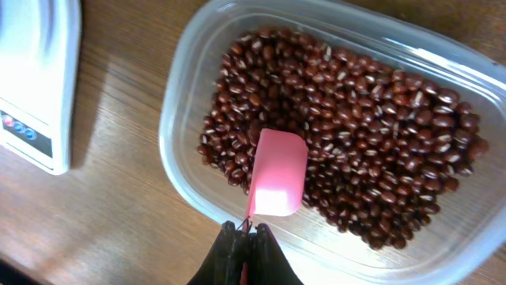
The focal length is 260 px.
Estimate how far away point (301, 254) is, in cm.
21.9
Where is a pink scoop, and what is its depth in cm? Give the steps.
Pixel: (277, 187)
Edge pixels: (272, 215), (285, 132)
Size in pixels = √((285 - 272)² + (215 - 132)²) = 84 px
Physical size ≈ 4.2 cm
Distance from the camera = focal length × physical size / size in pixels = 260 × 4.2 / 84 = 13.0 cm
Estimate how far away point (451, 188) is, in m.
0.124
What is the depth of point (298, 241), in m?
0.216
